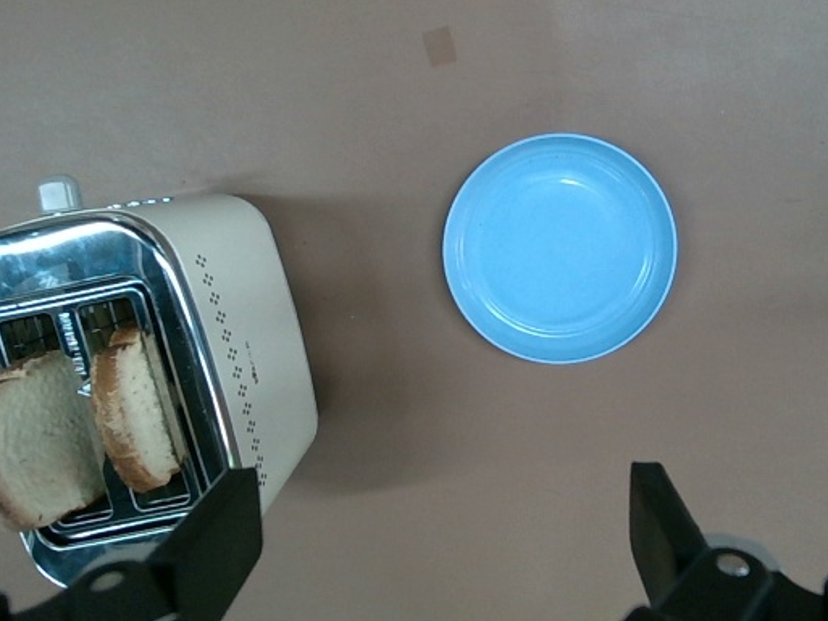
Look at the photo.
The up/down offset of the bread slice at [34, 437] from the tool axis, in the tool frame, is 7.7 cm down.
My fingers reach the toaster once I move 18.3 cm to the left, 2.6 cm up and 22.9 cm forward.
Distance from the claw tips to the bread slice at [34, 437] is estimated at 34.9 cm.
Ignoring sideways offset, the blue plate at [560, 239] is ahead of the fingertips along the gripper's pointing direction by 38.8 cm.
